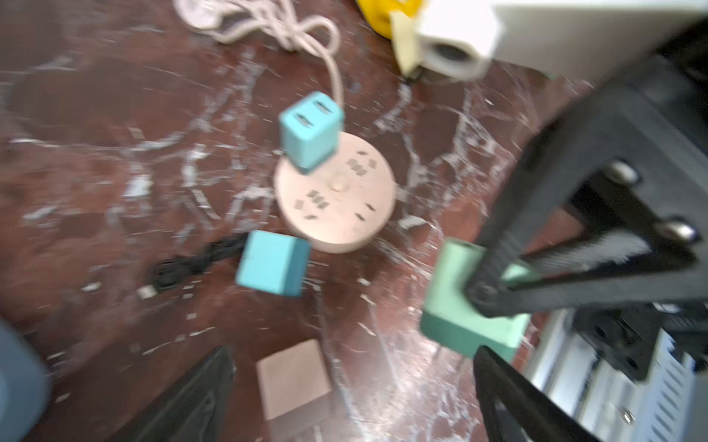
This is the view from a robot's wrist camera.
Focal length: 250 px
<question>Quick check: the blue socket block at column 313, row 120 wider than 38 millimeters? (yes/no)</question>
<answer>yes</answer>
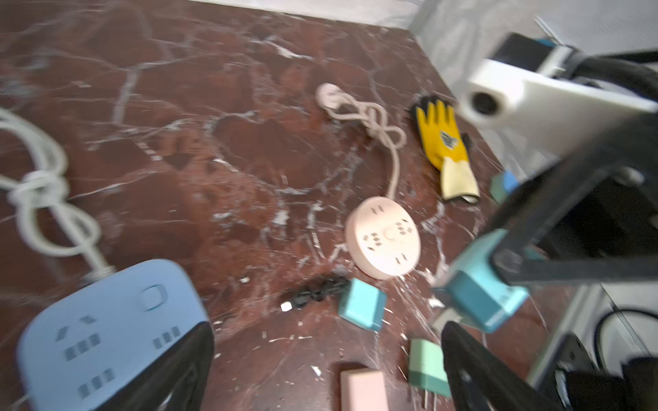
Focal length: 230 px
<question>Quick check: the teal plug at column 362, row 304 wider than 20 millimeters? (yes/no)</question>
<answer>yes</answer>
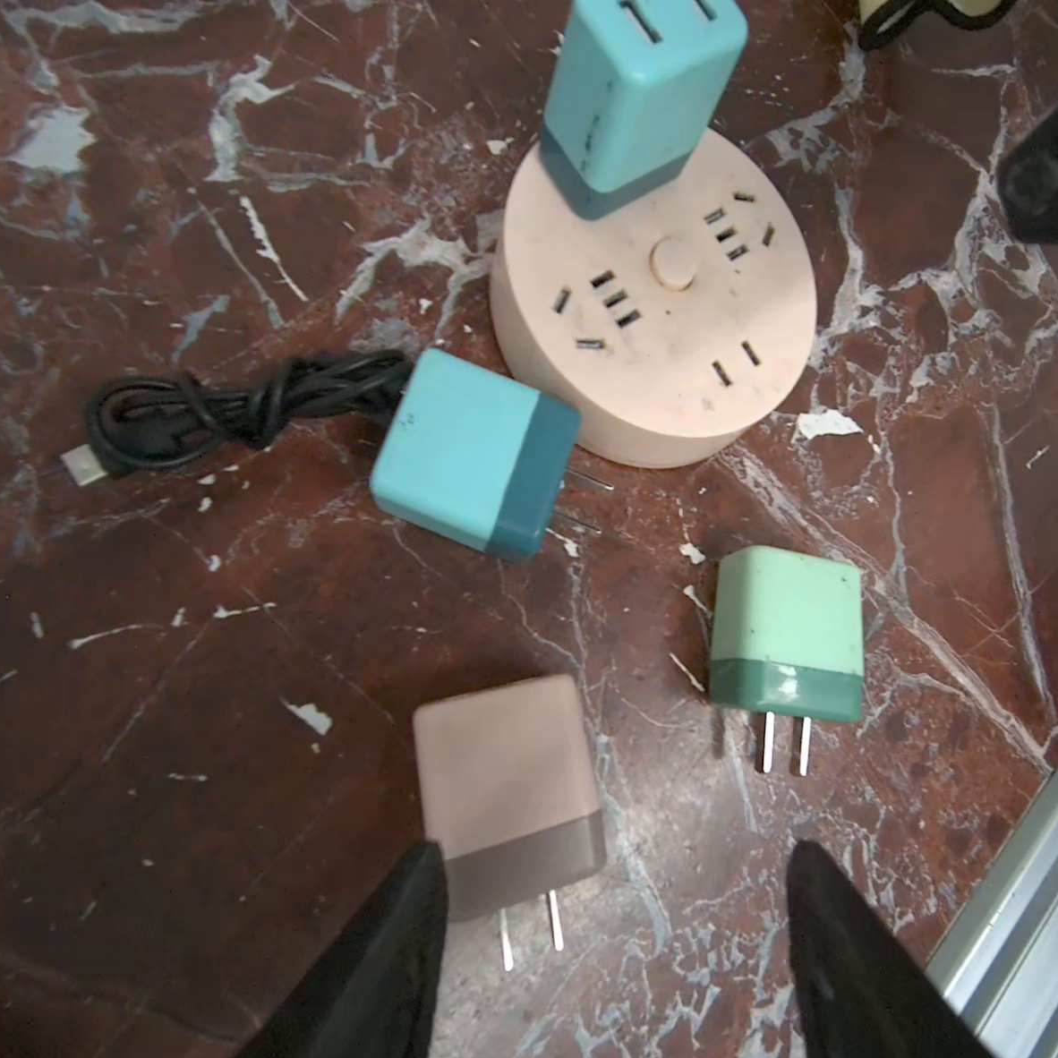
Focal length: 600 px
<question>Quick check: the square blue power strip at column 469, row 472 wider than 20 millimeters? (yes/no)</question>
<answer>yes</answer>
